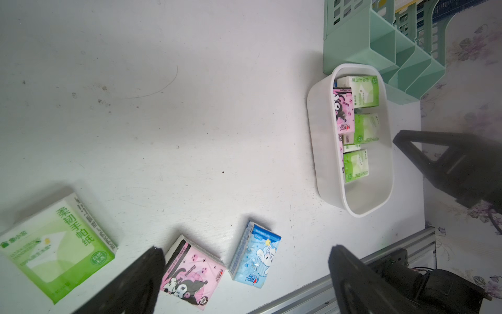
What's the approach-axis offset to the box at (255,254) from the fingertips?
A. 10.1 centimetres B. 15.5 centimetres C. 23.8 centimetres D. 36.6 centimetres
A. 10.1 centimetres
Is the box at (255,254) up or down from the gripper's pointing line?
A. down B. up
A. down
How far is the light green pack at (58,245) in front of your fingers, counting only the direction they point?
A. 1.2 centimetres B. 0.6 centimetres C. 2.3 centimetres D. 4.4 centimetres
D. 4.4 centimetres
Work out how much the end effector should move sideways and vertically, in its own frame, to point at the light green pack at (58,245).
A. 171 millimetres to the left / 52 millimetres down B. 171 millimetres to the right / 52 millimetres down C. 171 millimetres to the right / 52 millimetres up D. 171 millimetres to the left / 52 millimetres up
A. 171 millimetres to the left / 52 millimetres down
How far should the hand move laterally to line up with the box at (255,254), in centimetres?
1.1 centimetres to the right
